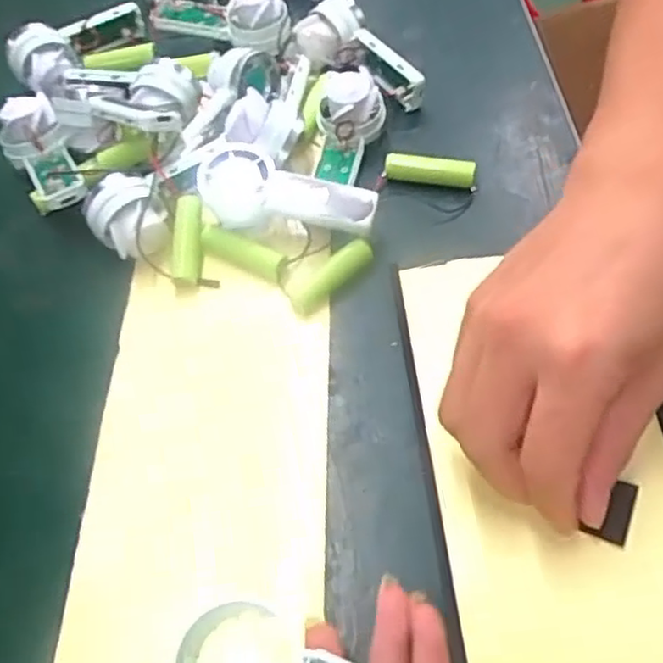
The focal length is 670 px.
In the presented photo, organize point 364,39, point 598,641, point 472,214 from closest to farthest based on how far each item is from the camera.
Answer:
point 598,641, point 472,214, point 364,39

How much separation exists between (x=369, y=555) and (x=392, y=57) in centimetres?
28.4

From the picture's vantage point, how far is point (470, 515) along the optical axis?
29.3 cm

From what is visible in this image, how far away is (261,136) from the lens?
1.210ft

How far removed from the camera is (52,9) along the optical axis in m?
0.565

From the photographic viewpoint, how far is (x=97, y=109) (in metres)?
0.372

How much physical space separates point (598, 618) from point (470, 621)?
5.0cm

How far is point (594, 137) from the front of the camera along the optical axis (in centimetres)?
28.5

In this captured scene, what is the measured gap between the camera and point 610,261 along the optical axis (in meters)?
0.241

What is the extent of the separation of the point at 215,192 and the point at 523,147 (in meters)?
0.180

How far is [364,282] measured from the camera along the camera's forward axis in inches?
13.79

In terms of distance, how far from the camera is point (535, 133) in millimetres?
397

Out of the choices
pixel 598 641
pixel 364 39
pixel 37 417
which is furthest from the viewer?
pixel 364 39

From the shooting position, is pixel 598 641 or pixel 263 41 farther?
pixel 263 41

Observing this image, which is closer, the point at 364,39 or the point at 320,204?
the point at 320,204

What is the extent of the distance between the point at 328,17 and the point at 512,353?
0.280 metres

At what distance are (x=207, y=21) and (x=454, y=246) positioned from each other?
229 millimetres

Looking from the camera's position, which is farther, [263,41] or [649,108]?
[263,41]

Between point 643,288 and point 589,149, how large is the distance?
0.073 m

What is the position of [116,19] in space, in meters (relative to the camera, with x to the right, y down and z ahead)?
(-0.145, -0.209, 0.453)

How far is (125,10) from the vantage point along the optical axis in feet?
1.477

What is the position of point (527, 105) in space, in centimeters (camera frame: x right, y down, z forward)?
(11.9, -13.7, 41.0)

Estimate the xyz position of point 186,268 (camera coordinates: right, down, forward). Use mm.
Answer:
(-79, -35, 369)
